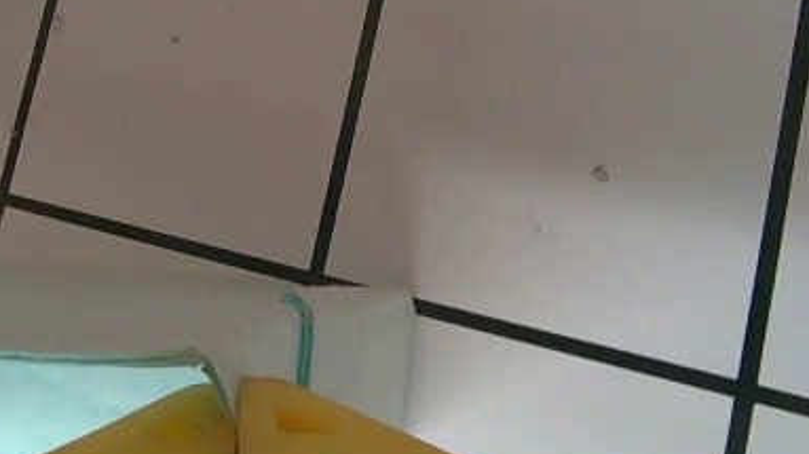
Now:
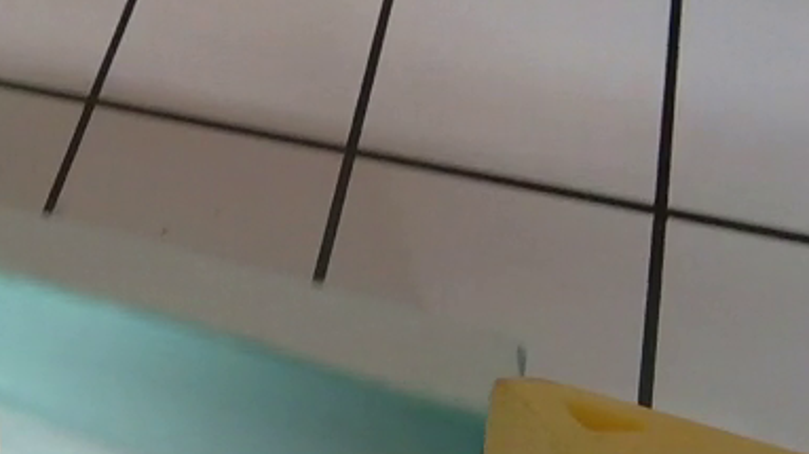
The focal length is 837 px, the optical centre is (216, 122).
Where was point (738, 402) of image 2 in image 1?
out of view
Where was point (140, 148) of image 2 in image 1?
out of view
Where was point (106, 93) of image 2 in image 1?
out of view
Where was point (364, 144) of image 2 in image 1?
out of view
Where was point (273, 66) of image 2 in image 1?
out of view
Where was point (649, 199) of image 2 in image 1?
out of view
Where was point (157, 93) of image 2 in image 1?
out of view
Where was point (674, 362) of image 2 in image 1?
out of view
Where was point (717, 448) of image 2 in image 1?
on the gripper
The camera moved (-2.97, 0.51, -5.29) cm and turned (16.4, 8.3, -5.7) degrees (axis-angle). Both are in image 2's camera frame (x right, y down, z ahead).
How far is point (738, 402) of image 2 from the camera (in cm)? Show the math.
In image 1: out of view, so can't triangulate
Estimated depth ≈ 23.5 cm
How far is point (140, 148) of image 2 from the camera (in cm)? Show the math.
In image 1: out of view, so can't triangulate
Estimated depth ≈ 30.6 cm
